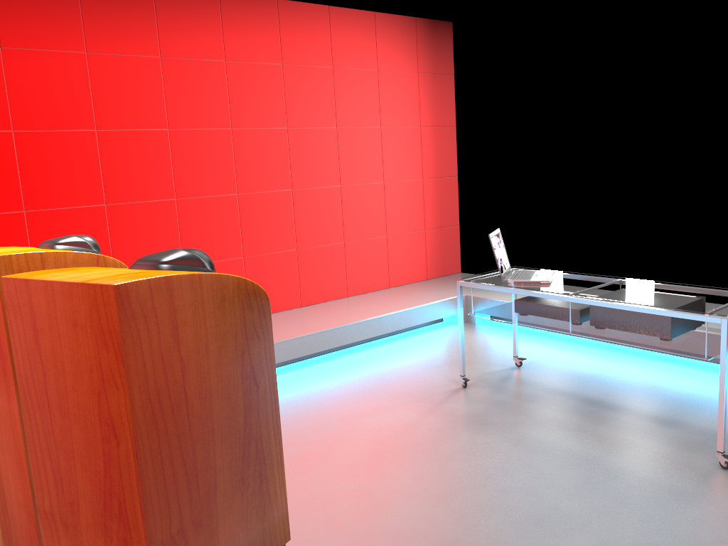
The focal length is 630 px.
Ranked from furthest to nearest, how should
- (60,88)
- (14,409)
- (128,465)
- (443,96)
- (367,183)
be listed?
(443,96)
(367,183)
(60,88)
(14,409)
(128,465)

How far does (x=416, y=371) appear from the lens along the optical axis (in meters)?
4.32

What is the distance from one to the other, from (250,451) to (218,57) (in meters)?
4.43

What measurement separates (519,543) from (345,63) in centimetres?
426

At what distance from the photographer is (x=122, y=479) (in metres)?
0.67

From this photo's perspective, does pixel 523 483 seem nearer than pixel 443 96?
Yes

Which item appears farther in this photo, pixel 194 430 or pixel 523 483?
pixel 523 483

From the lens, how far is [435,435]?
3.28m

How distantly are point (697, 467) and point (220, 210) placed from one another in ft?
11.7

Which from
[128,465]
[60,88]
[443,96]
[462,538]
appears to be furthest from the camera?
[443,96]

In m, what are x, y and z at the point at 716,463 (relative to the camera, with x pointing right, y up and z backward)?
(1.58, -0.85, -2.82)

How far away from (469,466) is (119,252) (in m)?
2.84

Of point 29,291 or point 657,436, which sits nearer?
point 29,291

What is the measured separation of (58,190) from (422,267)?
3.38 m

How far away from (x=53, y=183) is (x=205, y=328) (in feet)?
12.8

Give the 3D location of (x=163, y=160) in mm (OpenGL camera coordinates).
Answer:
(-1443, 810, -4531)

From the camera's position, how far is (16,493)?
1134 millimetres

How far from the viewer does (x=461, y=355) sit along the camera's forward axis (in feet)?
12.9

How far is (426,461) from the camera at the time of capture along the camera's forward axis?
3005mm

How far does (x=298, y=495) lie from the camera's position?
109 inches

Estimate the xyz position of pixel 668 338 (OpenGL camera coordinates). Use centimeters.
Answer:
(146, -31, -303)

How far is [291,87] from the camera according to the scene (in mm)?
5136

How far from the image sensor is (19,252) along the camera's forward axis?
106 centimetres
